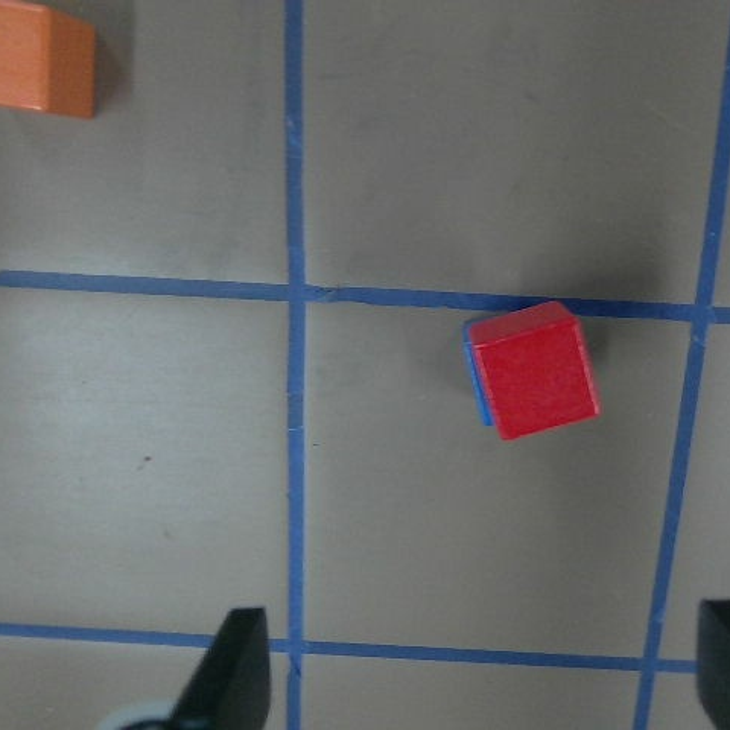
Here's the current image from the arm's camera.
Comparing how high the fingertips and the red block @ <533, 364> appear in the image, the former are lower.
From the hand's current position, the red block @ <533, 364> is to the right.
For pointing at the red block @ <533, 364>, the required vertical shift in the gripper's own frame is up.
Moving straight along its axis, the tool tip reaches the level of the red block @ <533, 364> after 170mm.
